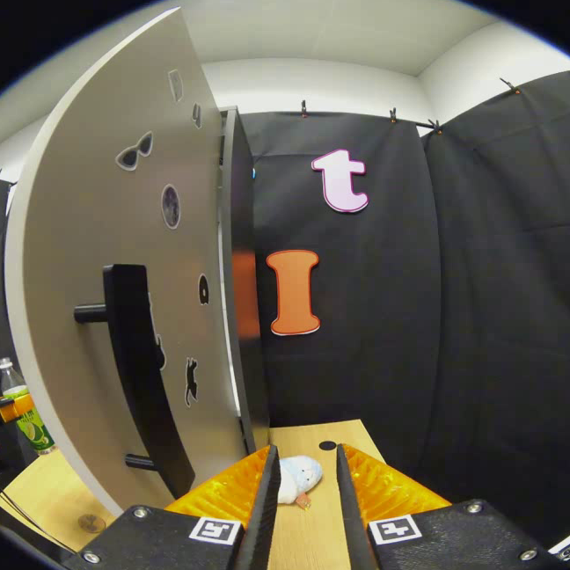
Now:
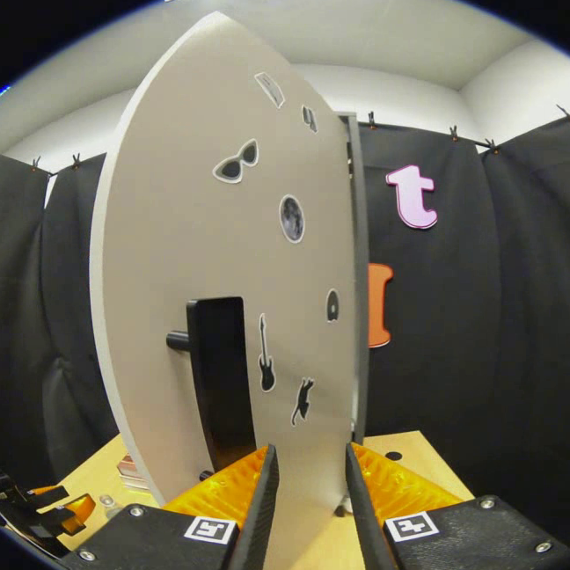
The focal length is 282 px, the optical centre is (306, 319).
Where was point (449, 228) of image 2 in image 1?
[382, 210]
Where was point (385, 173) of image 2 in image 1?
[311, 159]
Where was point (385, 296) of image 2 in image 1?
[311, 282]
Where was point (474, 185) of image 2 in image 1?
[412, 165]
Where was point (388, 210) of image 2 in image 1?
[313, 196]
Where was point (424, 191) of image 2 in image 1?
[353, 174]
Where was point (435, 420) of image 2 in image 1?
[373, 409]
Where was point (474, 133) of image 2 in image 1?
[422, 115]
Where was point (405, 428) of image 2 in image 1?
[343, 417]
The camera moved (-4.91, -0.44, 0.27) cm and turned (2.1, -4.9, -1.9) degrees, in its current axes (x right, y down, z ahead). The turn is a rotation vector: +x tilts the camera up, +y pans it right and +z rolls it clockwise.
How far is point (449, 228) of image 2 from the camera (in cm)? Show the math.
Match in image 1: (382, 210)
Lens distortion: too large to triangulate
Depth ~ 26.1 cm
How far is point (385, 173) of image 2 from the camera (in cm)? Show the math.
Match in image 1: (311, 159)
Lens distortion: too large to triangulate
Depth ~ 25.4 cm
